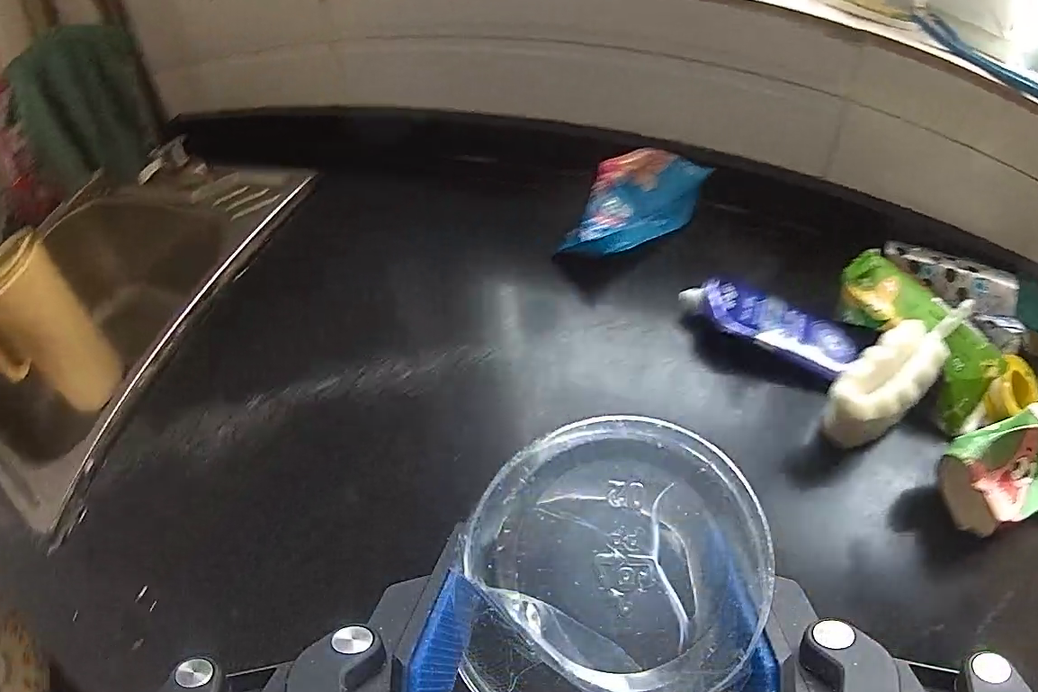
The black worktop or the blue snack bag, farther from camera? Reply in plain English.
Comparing how far the black worktop and the blue snack bag are from the camera, the farther is the blue snack bag.
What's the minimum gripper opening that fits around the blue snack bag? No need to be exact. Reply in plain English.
Edge to edge, the blue snack bag spans 6 centimeters.
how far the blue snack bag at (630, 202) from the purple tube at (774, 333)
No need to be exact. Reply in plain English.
Straight-line distance, the blue snack bag to the purple tube: 14 centimeters.
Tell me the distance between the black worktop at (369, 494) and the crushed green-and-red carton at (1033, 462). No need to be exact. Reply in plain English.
The estimated distance from the crushed green-and-red carton to the black worktop is 34 centimeters.
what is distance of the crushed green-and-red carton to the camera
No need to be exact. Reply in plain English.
Relative to the camera, the crushed green-and-red carton sits at a depth of 22 centimeters.
